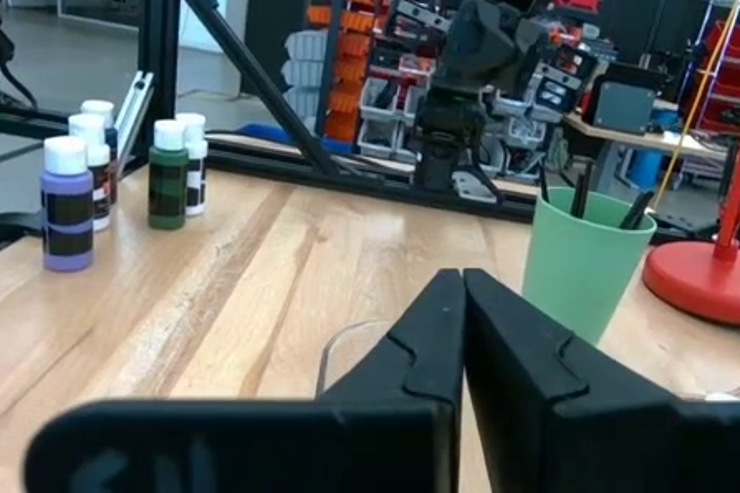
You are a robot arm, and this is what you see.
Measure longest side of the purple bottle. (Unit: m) 0.100
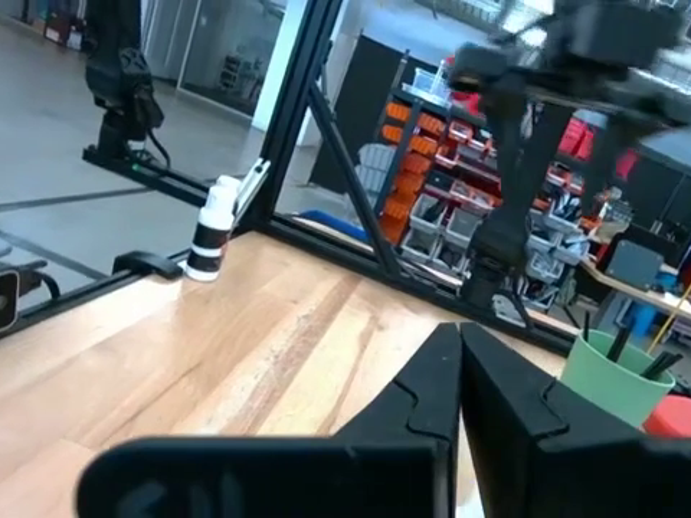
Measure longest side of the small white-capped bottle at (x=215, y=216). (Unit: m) 0.104
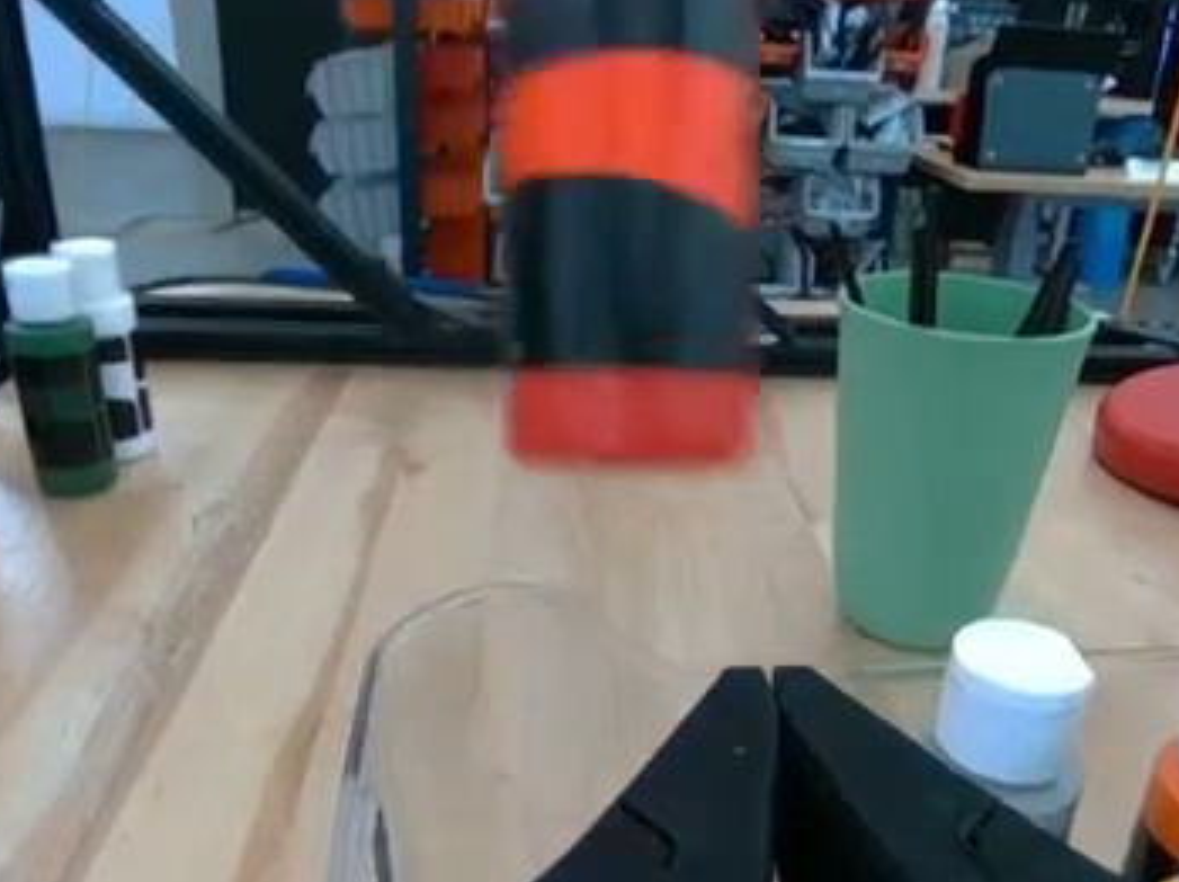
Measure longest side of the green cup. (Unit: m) 0.134
